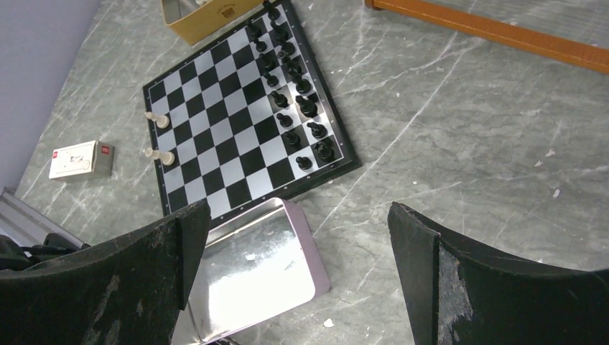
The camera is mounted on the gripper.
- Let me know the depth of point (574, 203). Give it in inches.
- 11.3 in, roughly.
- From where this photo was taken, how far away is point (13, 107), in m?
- Point (13, 107) sits about 0.593 m away.
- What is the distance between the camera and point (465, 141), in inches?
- The camera is 13.1 in from point (465, 141).
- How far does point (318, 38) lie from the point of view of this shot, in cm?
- Close to 43.0 cm.
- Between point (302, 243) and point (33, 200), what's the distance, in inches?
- About 22.9 in, straight-line.
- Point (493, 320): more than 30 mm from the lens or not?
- yes
